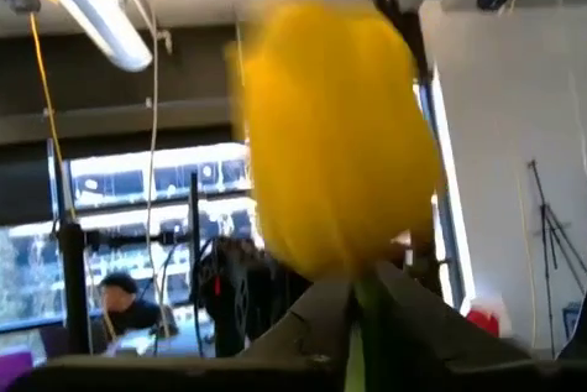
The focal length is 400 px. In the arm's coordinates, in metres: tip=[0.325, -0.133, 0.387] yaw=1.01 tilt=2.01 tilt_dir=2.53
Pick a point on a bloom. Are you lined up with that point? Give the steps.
Bloom: at (336, 142)
Spot straight below the gripper: (364, 277)
Error right in the image ≈ -0.004 m
Error up in the image ≈ -0.007 m (measured parallel to the ground, though from here the point appears above the landing spot)
Image right, in the arm's axes = (cos(yaw), sin(yaw)) = (cos(1.01), sin(1.01)) = (0.532, 0.847)
Image up, in the arm's axes = (-sin(yaw), cos(yaw)) = (-0.847, 0.532)
Move = error right × image right + error up × image up = -0.004 × (0.532, 0.847) + (-0.007) × (-0.847, 0.532) = (0.004, -0.007) m
Goal = tip + move = (0.325, -0.133) + (0.004, -0.007) = (0.329, -0.140) m
Distance to move = √(0.004² + (-0.007)²) = 0.008 m
Lined up (within 0.02 m)? 0.008 < 0.02, so yes
